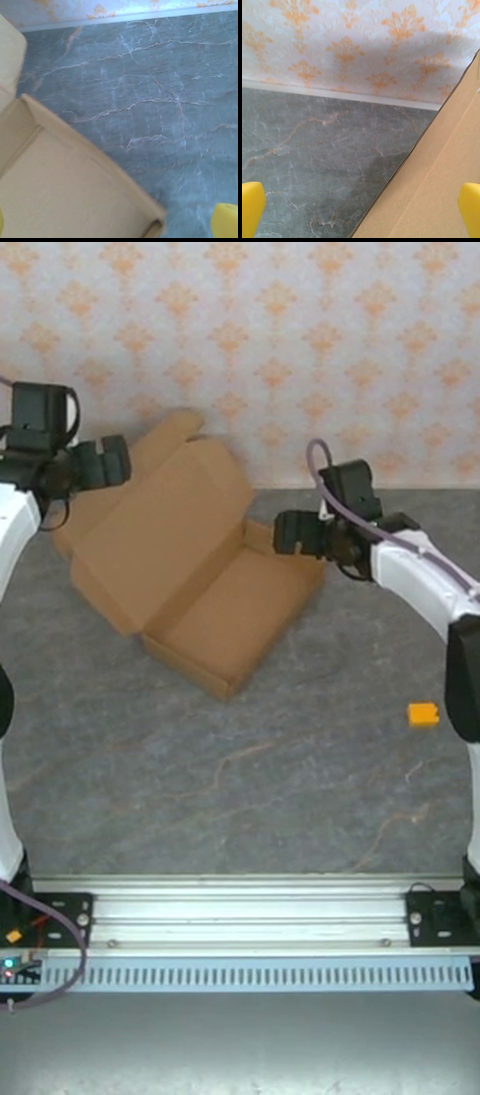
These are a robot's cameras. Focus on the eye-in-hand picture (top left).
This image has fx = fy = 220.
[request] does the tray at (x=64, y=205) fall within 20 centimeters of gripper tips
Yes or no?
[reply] Yes
